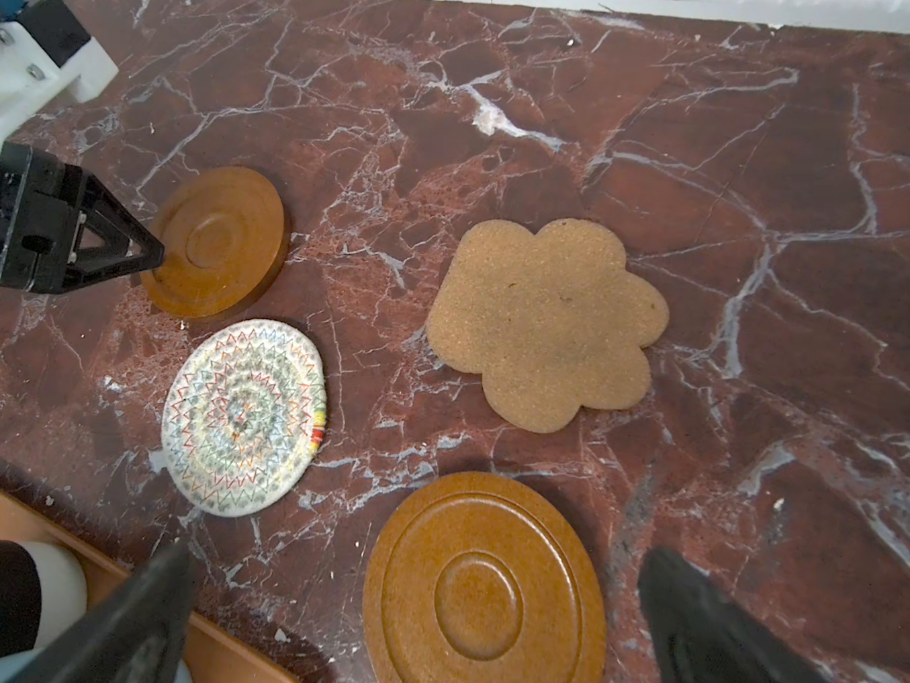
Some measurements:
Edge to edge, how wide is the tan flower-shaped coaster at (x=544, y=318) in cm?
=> 11.6
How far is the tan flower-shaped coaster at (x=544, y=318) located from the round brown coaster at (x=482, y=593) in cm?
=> 13.2
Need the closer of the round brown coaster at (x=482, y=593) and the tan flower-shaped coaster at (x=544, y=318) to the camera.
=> round brown coaster
